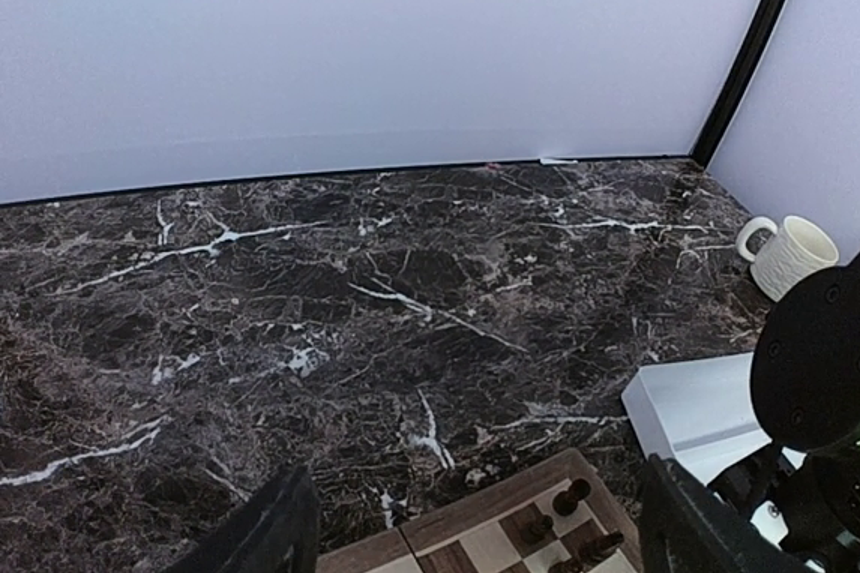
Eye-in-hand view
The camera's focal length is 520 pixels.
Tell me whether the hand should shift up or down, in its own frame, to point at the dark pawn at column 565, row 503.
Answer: down
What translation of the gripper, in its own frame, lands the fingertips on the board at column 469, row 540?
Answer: left by 2 mm, down by 206 mm and forward by 110 mm
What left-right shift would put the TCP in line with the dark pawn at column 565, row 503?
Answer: right by 60 mm
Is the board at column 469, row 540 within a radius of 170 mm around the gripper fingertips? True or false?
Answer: false
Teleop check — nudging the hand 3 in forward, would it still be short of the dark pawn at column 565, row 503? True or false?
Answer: true
